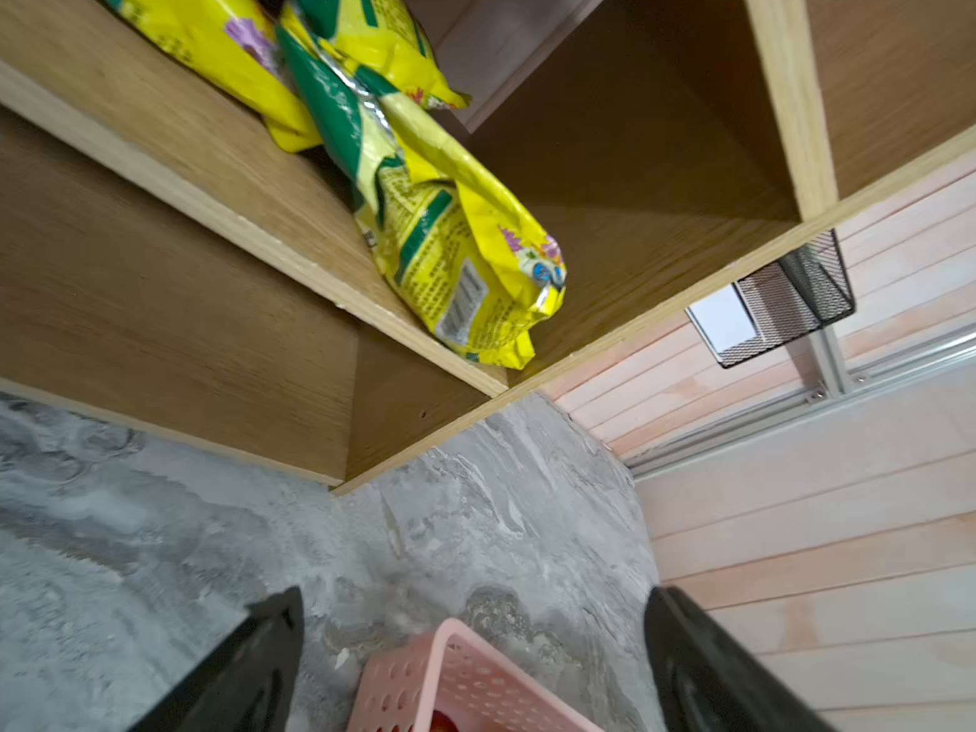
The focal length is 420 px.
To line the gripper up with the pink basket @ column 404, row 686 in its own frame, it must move 15.7 centimeters down.
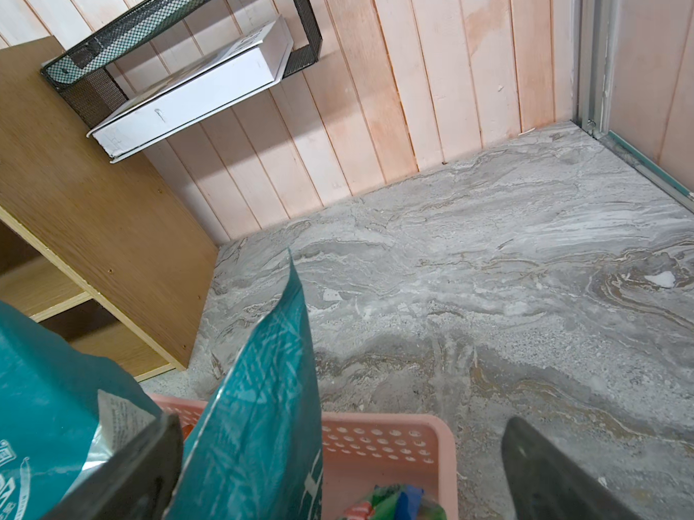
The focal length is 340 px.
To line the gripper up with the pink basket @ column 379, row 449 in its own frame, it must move 18.8 centimeters down.
